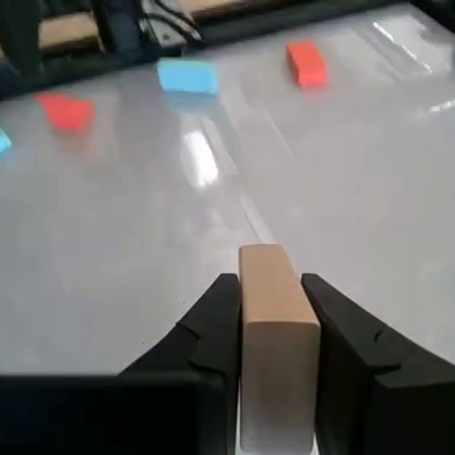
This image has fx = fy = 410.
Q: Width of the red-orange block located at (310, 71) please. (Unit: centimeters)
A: 3.4
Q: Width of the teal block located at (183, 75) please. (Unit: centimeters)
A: 3.3
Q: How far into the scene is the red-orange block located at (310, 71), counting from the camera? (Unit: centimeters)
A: 42.4
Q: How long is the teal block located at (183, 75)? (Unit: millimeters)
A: 64
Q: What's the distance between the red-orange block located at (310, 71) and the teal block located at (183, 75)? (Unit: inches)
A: 5.2
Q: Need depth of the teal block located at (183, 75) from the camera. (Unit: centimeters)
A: 42.6
